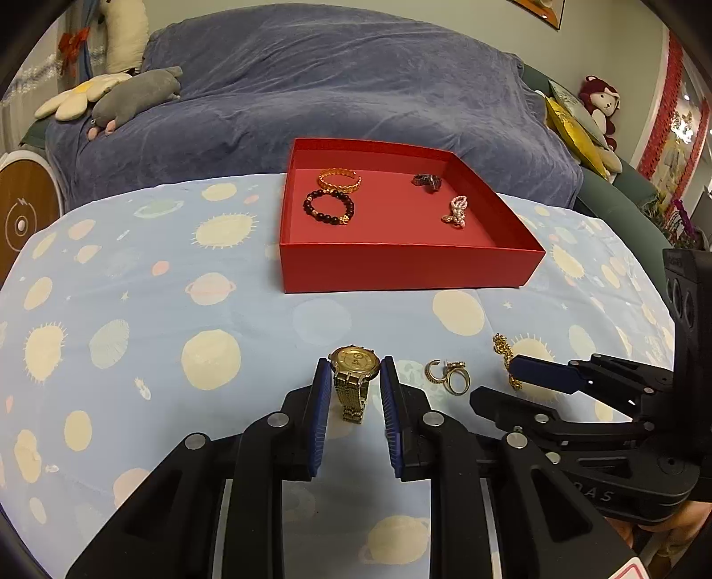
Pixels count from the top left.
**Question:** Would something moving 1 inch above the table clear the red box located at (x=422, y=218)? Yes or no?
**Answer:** No.

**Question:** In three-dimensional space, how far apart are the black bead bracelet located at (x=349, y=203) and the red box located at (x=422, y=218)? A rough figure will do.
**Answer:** 3 inches.

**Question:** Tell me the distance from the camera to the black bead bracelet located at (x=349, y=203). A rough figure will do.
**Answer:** 12 inches.

